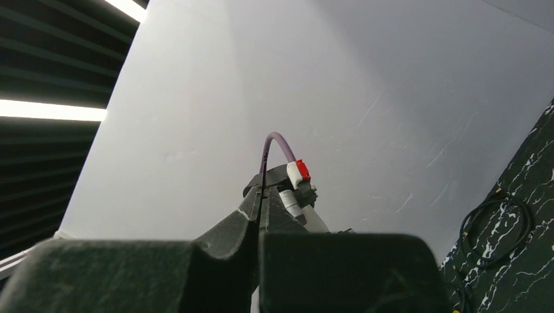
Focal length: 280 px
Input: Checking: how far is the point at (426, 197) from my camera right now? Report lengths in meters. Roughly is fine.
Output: Looks like 0.66 meters.
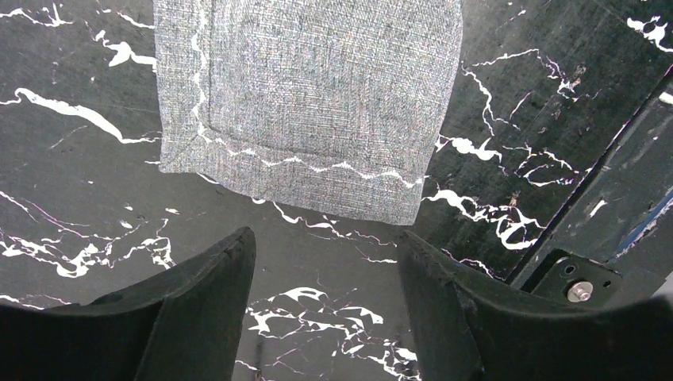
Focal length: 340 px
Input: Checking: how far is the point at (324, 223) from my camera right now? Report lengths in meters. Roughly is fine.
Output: Looks like 0.21 meters.
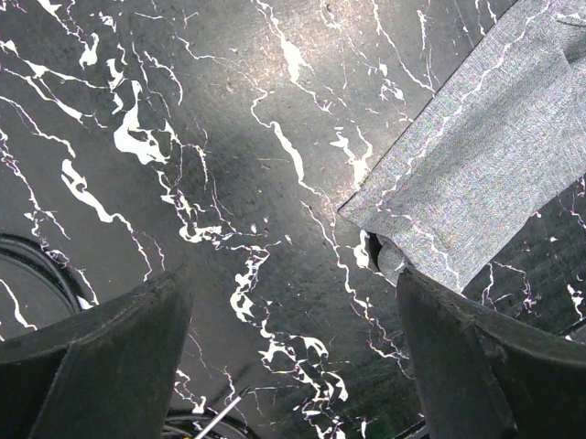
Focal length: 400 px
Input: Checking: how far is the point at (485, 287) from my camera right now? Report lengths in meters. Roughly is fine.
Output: Looks like 0.35 meters.
